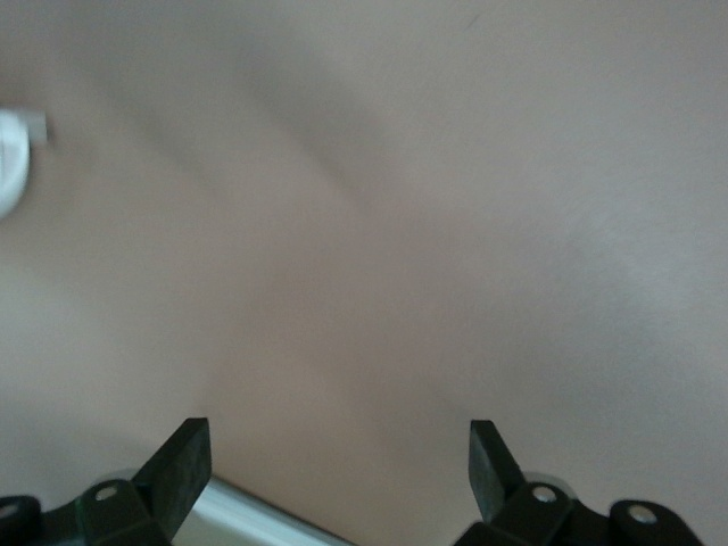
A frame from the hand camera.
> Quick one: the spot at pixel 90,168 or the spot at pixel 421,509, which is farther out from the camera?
The spot at pixel 421,509.
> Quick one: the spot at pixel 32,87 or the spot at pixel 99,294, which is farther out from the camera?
The spot at pixel 99,294.
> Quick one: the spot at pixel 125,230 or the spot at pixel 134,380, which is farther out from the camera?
The spot at pixel 134,380.
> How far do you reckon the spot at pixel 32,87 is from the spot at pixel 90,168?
6 cm.
